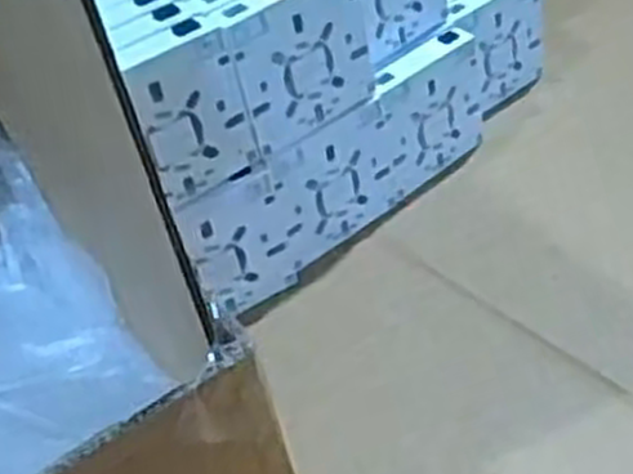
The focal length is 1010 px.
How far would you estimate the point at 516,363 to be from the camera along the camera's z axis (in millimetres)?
544

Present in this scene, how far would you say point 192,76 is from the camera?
0.527 meters

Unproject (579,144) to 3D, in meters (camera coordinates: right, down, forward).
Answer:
(0.180, -0.063, 0.676)

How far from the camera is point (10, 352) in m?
0.548

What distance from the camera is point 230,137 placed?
55.8 cm

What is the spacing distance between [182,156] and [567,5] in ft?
1.361

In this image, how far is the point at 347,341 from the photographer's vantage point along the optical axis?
577 millimetres

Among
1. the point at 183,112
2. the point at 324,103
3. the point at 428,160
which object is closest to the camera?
the point at 183,112

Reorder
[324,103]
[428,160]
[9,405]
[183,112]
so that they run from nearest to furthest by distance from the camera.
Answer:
[9,405] → [183,112] → [324,103] → [428,160]

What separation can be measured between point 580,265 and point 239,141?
0.699 ft

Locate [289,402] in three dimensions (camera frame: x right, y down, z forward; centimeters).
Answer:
(-1.3, 8.7, 54.7)

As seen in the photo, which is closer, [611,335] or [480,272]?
[611,335]

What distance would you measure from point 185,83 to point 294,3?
0.242 feet

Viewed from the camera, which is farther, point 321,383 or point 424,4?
point 424,4

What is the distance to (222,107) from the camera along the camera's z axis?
1.786ft

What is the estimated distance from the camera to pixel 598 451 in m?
0.489

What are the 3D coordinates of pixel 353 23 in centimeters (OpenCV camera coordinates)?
(2.1, -12.1, 57.4)

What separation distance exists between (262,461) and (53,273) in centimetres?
22.1

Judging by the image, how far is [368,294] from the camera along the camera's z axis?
23.70 inches

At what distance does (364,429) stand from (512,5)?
0.326 meters

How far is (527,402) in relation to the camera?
52.1cm

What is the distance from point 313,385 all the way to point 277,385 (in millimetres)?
19

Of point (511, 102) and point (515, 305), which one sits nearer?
point (515, 305)
